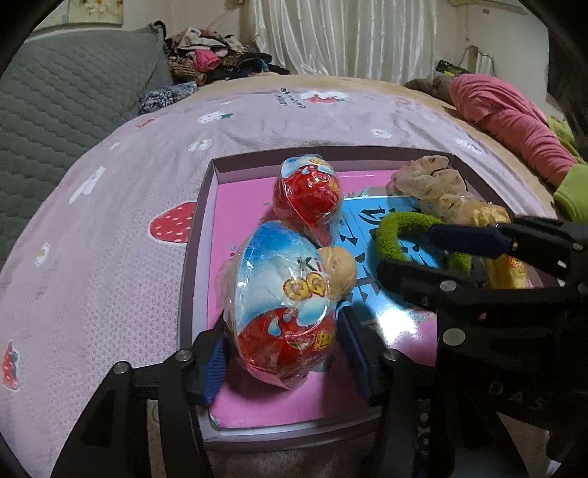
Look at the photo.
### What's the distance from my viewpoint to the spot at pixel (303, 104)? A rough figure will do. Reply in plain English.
Maybe 16 in.

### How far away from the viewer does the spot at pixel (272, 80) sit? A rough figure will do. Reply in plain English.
That's 34 in.

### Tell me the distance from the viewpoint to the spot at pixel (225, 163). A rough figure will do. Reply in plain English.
It's 8 in away.

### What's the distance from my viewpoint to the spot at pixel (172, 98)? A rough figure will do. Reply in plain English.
Maybe 28 in.

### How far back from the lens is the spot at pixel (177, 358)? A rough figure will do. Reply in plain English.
Its depth is about 3 in.

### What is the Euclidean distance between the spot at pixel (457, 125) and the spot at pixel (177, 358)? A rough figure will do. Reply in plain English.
Estimated: 27 in.

